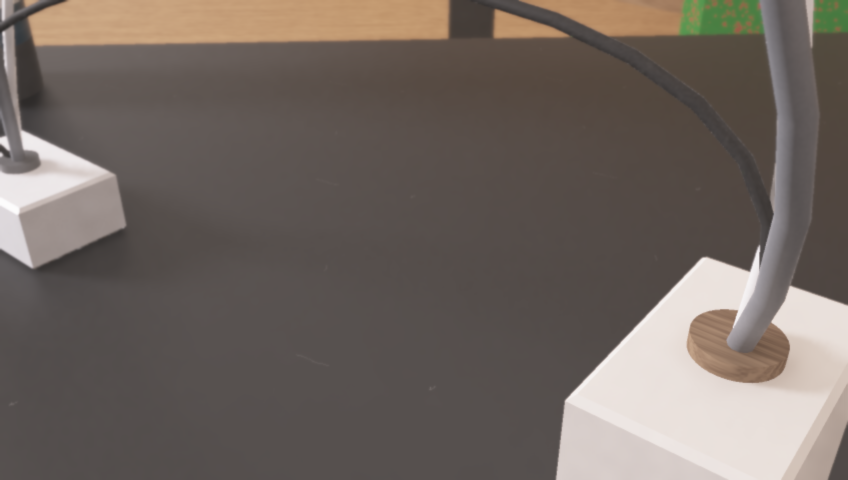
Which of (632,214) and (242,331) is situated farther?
(632,214)

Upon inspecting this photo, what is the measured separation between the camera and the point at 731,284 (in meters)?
0.253

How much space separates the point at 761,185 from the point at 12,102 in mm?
373

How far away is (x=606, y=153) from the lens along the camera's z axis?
22.05 inches

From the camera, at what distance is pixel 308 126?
598mm

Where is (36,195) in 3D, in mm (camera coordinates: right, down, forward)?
(-197, -23, 432)

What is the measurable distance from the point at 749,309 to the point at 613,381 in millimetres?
38

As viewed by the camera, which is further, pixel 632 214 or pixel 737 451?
pixel 632 214

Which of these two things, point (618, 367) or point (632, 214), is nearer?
point (618, 367)

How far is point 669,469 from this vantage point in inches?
7.83

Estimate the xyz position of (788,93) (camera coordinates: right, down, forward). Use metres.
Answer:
(0.063, -0.025, 0.147)

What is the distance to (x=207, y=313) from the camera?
15.94 inches

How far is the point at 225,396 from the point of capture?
0.354 metres

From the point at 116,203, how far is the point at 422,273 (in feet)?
0.568

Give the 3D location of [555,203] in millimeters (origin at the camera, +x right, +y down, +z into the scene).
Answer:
(77, -22, 500)

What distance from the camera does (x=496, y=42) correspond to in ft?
2.496

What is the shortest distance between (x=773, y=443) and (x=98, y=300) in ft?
1.064

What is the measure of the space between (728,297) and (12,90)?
363mm

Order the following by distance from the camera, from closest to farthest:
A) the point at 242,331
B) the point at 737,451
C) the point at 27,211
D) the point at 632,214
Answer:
the point at 737,451 < the point at 242,331 < the point at 27,211 < the point at 632,214

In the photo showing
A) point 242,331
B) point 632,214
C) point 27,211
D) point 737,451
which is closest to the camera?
point 737,451

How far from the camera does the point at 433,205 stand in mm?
498

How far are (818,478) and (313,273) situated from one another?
0.261 meters

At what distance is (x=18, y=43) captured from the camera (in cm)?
62.6
